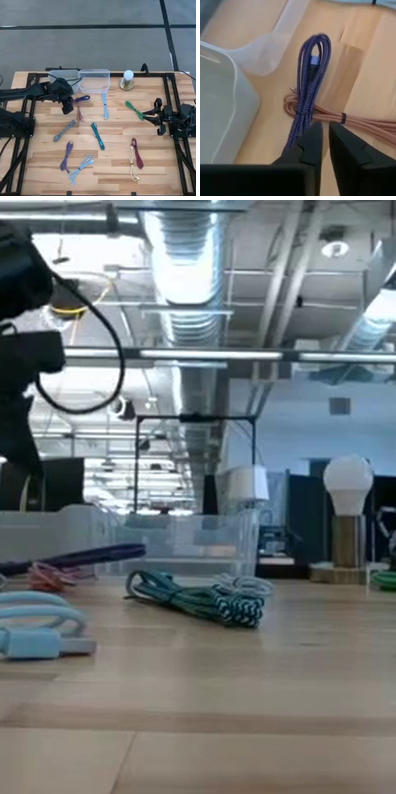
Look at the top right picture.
Looking through the camera, the spot at (220, 135) is about 21.9 centimetres away.
The estimated distance from the spot at (220, 135) to the spot at (250, 149) is 4.2 centimetres.
The camera is separated from the spot at (250, 149) by 21.1 centimetres.
